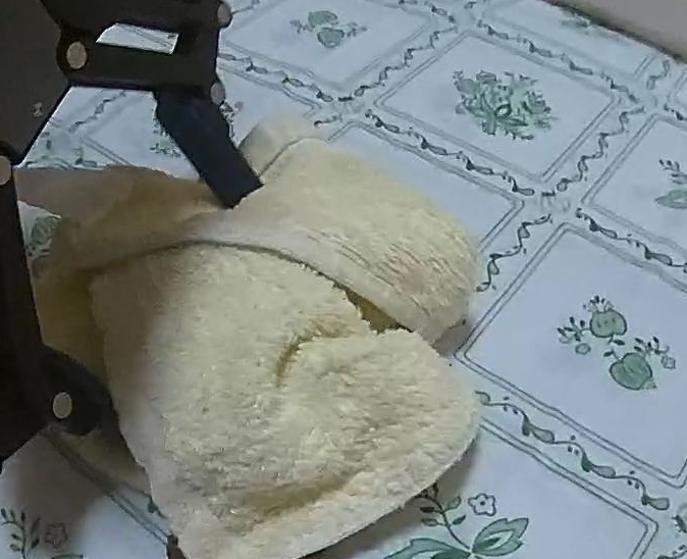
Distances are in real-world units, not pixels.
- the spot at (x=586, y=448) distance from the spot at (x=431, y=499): 2in
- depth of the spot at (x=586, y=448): 9in
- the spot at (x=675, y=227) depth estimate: 11in
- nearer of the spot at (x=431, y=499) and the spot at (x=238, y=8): the spot at (x=431, y=499)
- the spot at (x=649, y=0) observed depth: 13in
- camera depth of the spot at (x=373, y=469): 8in
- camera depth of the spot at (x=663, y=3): 13in
